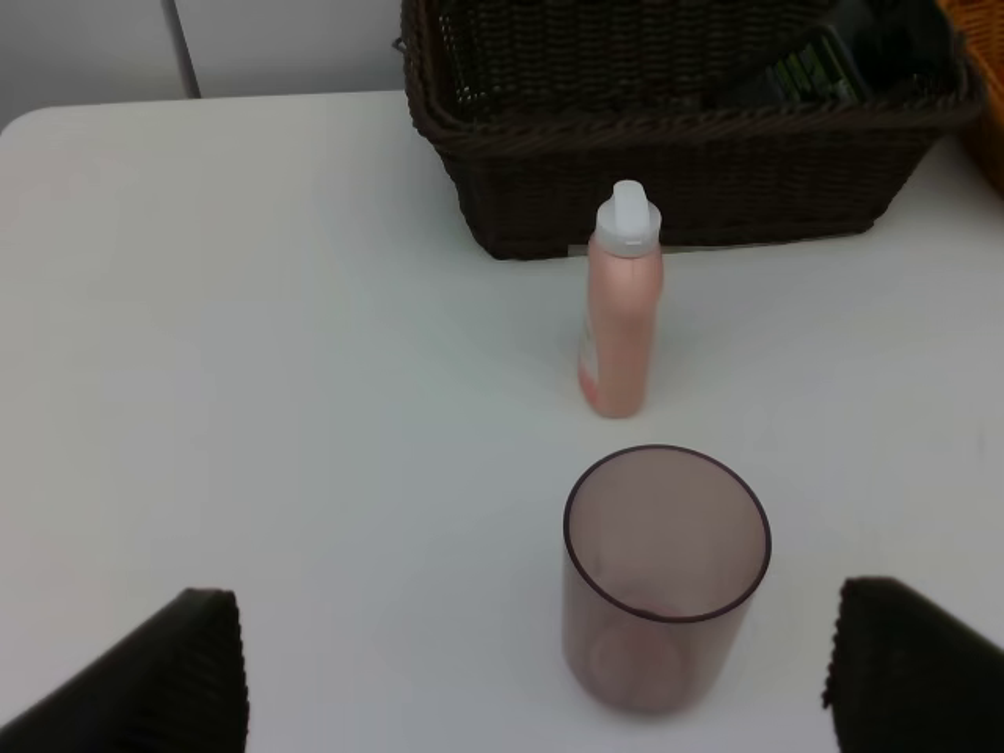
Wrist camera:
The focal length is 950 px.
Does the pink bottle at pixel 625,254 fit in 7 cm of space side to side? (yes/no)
yes

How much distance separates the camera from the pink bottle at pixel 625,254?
approximately 40.8 cm

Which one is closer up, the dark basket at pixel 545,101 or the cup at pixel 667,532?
the cup

